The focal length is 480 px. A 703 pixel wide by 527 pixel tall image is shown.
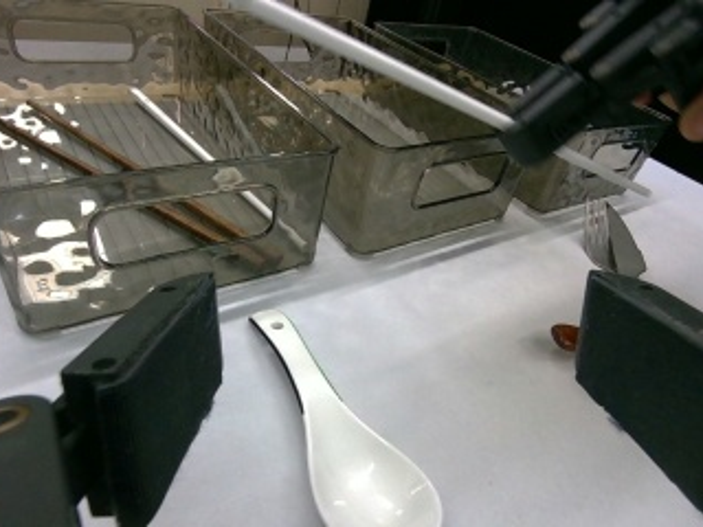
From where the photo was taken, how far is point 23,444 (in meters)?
0.052

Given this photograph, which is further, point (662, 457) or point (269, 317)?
point (269, 317)

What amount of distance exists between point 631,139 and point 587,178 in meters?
0.052

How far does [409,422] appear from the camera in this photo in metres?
0.214

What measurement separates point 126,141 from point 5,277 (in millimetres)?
190

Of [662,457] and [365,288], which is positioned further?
[365,288]

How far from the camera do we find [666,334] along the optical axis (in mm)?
73

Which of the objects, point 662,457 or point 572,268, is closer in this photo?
point 662,457

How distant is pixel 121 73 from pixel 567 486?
431 millimetres

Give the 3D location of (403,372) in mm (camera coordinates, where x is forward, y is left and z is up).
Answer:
(237, -26, -54)

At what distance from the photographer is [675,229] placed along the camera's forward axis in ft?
1.381

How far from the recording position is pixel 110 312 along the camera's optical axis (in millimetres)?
224

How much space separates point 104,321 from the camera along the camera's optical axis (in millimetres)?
225

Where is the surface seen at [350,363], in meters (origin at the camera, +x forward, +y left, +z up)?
(0.235, 0.000, -0.049)

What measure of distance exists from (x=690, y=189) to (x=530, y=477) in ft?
1.477

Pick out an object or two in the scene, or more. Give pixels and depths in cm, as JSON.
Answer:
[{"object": "white ceramic spoon", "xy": [348, 462], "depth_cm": 18.5}]

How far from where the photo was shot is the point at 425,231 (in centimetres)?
32.1

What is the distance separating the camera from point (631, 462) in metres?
0.220
